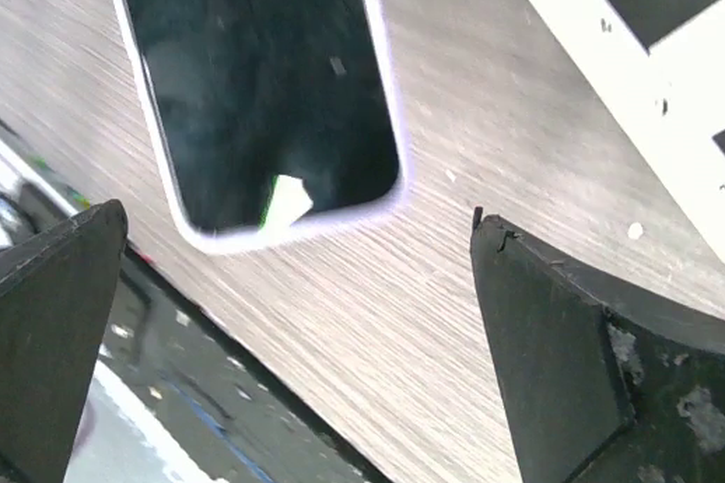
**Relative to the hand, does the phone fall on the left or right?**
left

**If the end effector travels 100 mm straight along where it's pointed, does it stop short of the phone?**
no

